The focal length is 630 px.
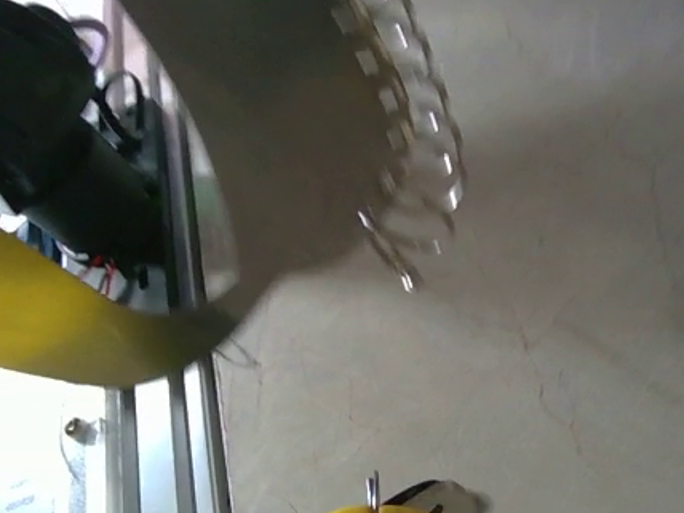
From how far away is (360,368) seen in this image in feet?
0.97

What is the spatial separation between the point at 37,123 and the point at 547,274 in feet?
0.79

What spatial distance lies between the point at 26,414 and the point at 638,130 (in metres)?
0.36

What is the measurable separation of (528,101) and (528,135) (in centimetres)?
2.3

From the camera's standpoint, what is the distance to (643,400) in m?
0.24

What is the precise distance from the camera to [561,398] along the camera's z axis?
0.26m

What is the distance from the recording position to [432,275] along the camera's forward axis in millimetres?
308

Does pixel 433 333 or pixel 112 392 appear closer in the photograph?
pixel 433 333

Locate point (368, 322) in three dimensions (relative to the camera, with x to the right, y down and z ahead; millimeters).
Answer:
(13, 32, 307)

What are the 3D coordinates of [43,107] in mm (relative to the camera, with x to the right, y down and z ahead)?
(-134, -67, 294)

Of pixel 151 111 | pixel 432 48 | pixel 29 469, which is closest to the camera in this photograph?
pixel 29 469

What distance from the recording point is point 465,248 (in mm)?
310

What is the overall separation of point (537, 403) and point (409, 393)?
56mm

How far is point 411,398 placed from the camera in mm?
279

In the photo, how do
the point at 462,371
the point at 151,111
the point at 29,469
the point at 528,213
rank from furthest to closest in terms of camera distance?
1. the point at 151,111
2. the point at 29,469
3. the point at 528,213
4. the point at 462,371

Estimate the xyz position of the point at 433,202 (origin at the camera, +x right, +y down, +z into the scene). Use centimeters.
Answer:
(4.8, -2.8, 33.1)

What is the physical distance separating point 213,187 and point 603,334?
0.804 ft

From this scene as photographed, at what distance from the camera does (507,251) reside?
300 millimetres

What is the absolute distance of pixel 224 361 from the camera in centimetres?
32.4

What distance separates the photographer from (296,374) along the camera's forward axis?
30.6 centimetres

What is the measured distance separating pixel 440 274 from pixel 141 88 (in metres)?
0.28

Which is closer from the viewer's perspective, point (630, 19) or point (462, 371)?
point (462, 371)

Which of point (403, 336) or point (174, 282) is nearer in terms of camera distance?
point (403, 336)
